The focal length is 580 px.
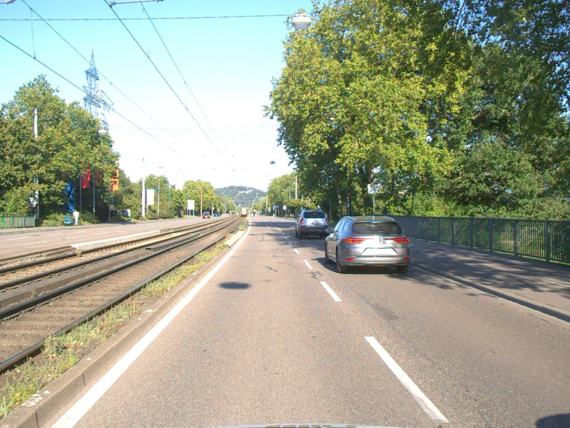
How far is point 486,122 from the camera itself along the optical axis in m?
51.9

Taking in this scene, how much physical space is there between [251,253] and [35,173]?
42192 mm

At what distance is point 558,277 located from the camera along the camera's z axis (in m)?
13.1

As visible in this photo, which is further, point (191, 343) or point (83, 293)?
point (83, 293)

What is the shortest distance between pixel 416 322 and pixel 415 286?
13.6ft

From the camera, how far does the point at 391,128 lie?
4365cm

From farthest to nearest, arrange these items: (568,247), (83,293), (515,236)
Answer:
(515,236), (568,247), (83,293)

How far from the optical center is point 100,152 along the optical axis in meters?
65.9

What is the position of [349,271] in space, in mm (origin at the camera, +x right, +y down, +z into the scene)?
(1601, 1379, 14372)

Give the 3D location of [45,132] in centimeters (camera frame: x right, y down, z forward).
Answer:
(-2497, -804, 5973)

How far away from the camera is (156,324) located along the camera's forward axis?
7792mm

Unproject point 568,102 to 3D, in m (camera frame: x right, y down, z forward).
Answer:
(10.12, -3.78, 20.57)

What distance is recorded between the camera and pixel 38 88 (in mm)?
61366

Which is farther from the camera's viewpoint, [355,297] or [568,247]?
[568,247]

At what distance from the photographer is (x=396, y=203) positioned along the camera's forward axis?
162 feet

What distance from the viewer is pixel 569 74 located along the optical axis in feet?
67.1

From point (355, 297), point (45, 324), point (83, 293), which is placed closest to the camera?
point (45, 324)

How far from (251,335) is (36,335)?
3.34 meters

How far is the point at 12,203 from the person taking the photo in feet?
169

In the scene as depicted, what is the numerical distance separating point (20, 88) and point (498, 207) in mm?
52473

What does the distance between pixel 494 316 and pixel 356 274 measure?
6.08 meters

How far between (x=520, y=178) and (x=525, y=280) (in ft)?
126

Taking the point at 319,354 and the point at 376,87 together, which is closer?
the point at 319,354
